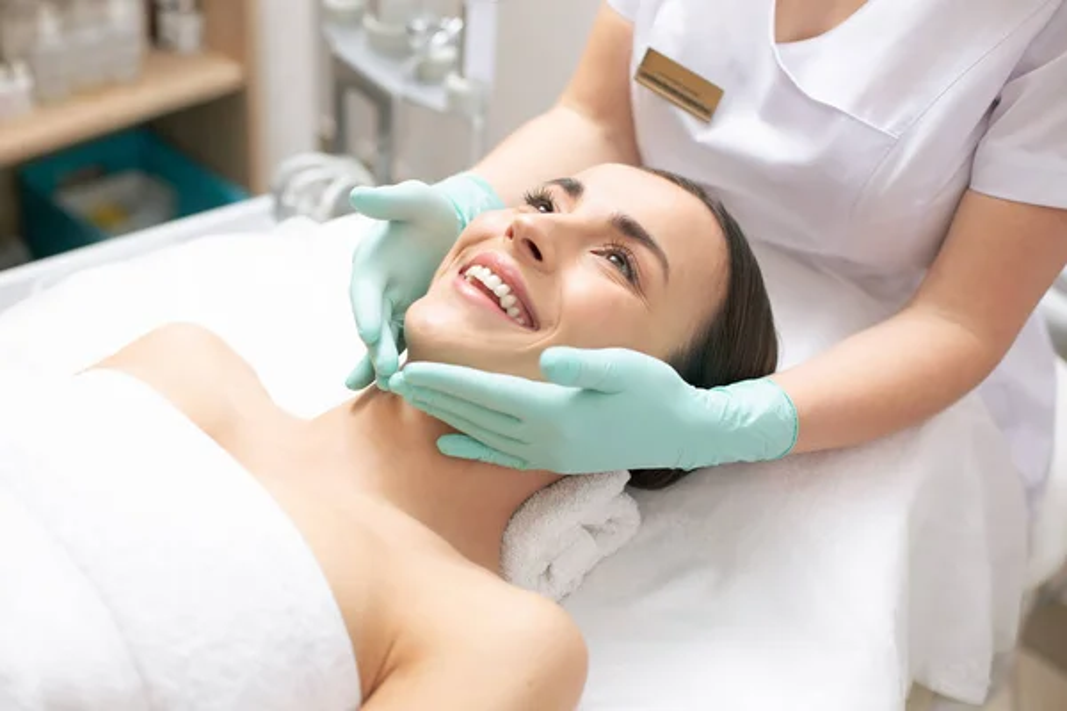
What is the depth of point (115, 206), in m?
2.455
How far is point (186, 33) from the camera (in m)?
2.273
